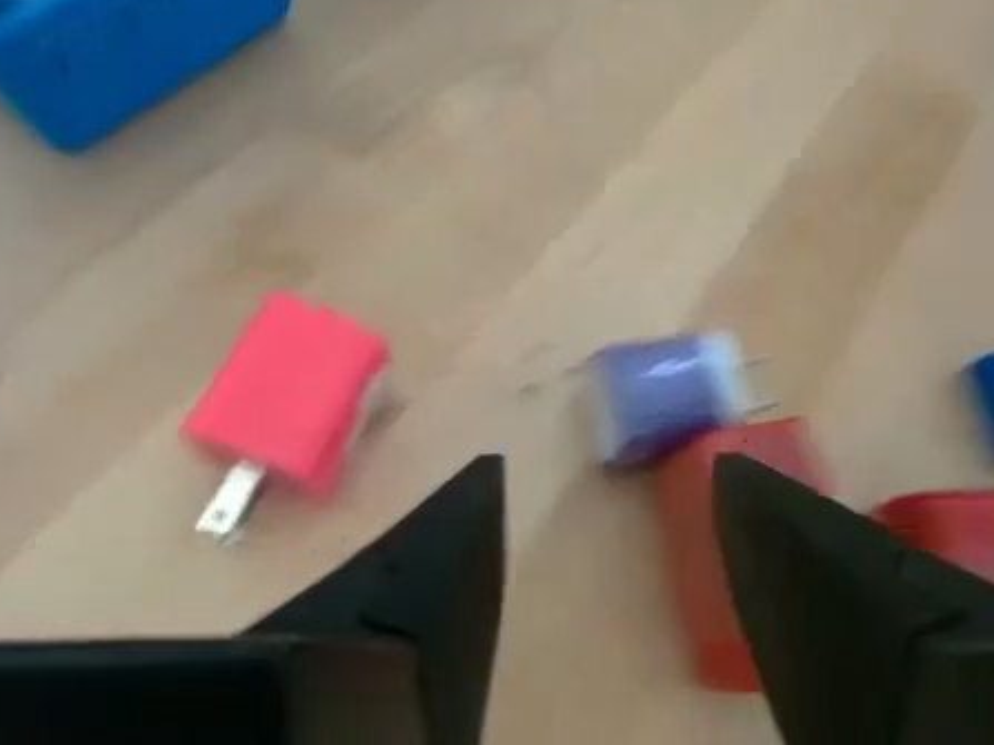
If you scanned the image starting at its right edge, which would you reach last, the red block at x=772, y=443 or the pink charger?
the pink charger
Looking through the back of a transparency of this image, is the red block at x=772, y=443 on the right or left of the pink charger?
left
